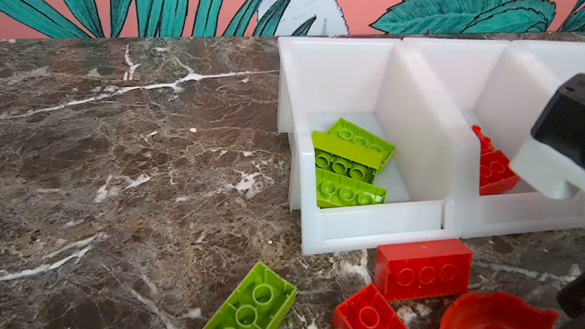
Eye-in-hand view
**Question:** Because of the studs-up red brick at x=420, y=270, which side of the frame is the safe lane, left or right?
**Answer:** Left.

**Question:** Would the right arm have the shorter reach to the studs-up red brick at x=420, y=270, if arms stood at the photo's left and right edges?
**Answer:** Yes.

